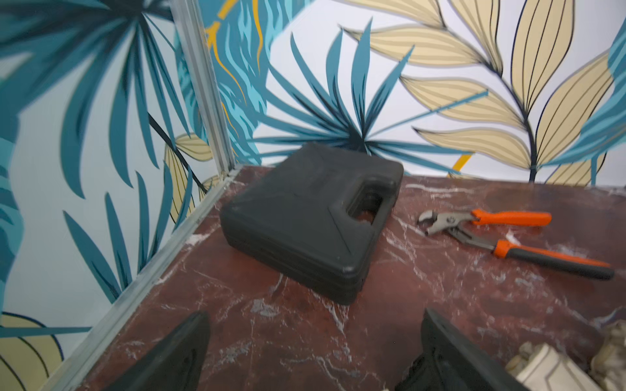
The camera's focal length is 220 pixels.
Query: What depth would a depth sensor at the camera report for the pliers? Measure in inches. Format: JSON
Result: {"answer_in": 10.6}
Query: How big is the sideways gap from the hand to the pliers, and which way? Measure in inches. Format: JSON Use signs: + is left.
Result: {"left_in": -10.9}
Query: How far to the left or right of where the gripper is pointing is the black case at pixel 290,222? Measure in inches. Format: JSON Positive means left.
Result: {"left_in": 1.0}
Query: would 7.5 in of forward travel leave the gripper short of the black case at pixel 290,222
Format: JSON
Result: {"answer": false}
